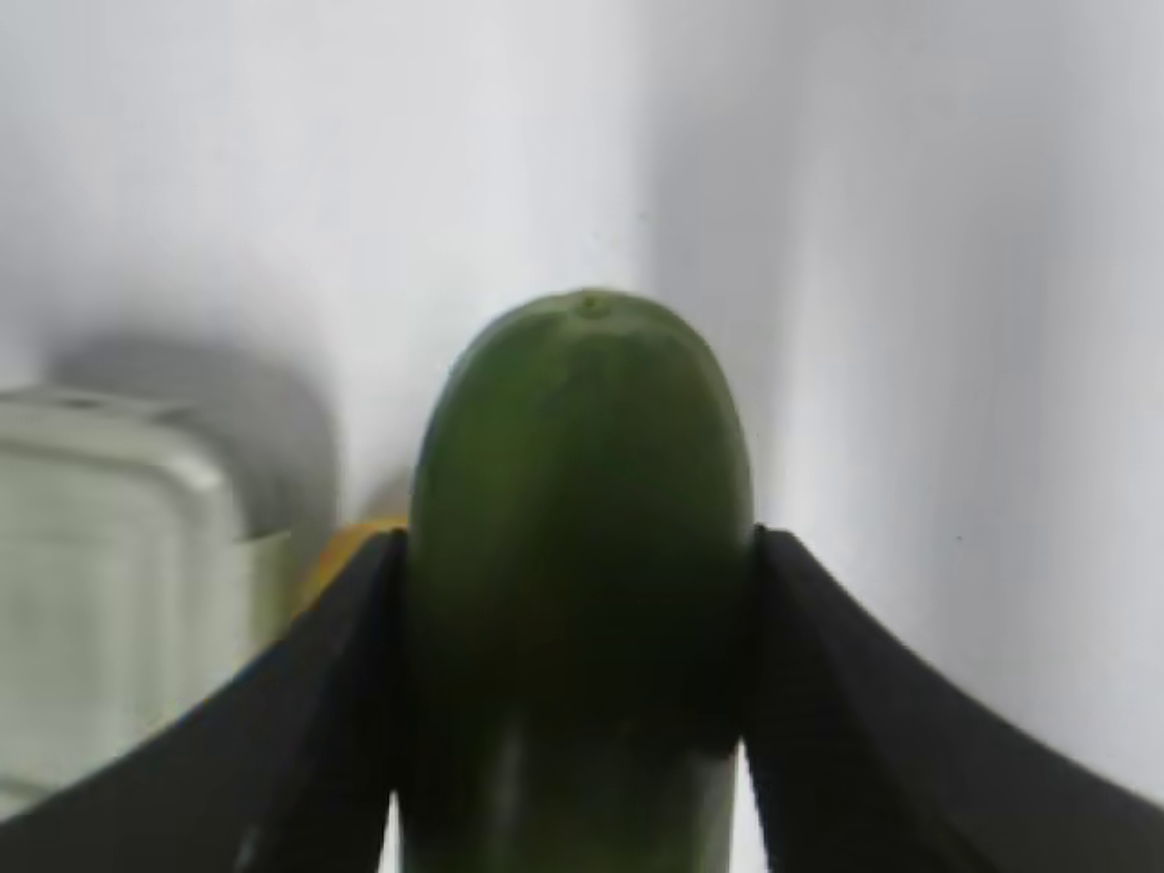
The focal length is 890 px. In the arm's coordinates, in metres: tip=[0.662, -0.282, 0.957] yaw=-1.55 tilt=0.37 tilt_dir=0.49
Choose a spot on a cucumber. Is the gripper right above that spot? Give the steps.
Cucumber: pixel (581, 471)
Spot straight below the gripper: (577, 591)
Error right in the picture ~ 0.004 m
Error up in the picture ~ 0.022 m
Picture right, in the arm's axes = (cos(yaw), sin(yaw)) = (cos(-1.55), sin(-1.55)) = (0.021, -1.000)
Picture up, in the arm's axes = (-sin(yaw), cos(yaw)) = (1.000, 0.021)
Move = error right * picture right + error up * picture up = 0.004 * (0.021, -1.000) + 0.022 * (1.000, 0.021) = (0.022, -0.004) m
Target = tip + move = (0.662, -0.282) + (0.022, -0.004) = (0.684, -0.286) m
Distance to move = sqrt(0.022**2 + (-0.004)**2) = 0.022 m
Lined up (within 0.02 m)? 0.022 >= 0.02, so no
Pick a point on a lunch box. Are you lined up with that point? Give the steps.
Lunch box: pixel (110, 582)
Spot straight below the gripper: (577, 591)
Error right in the picture ~ -0.140 m
Error up in the picture ~ -0.032 m
Picture right, in the arm's axes = (cos(yaw), sin(yaw)) = (cos(-1.55), sin(-1.55)) = (0.021, -1.000)
Picture up, in the arm's axes = (-sin(yaw), cos(yaw)) = (1.000, 0.021)
Move = error right * picture right + error up * picture up = -0.140 * (0.021, -1.000) + (-0.032) * (1.000, 0.021) = (-0.035, 0.139) m
Target = tip + move = (0.662, -0.282) + (-0.035, 0.139) = (0.627, -0.143) m
Distance to move = sqrt((-0.035)**2 + 0.139**2) = 0.143 m
Lined up (within 0.02 m)? 0.143 >= 0.02, so no
